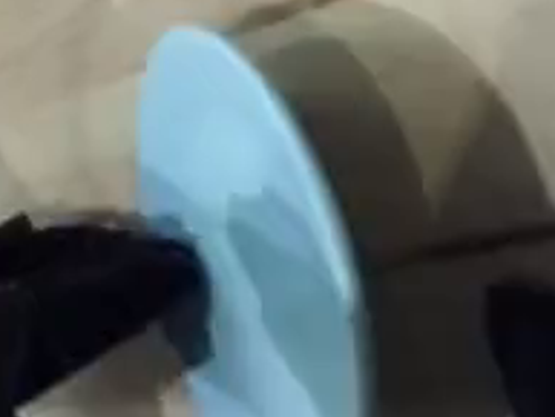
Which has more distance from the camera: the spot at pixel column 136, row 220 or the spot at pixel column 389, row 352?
The spot at pixel column 136, row 220.
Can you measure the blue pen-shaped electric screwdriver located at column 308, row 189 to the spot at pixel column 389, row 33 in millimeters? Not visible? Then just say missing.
missing
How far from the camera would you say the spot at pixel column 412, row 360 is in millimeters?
240 mm.
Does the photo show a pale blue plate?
Yes.
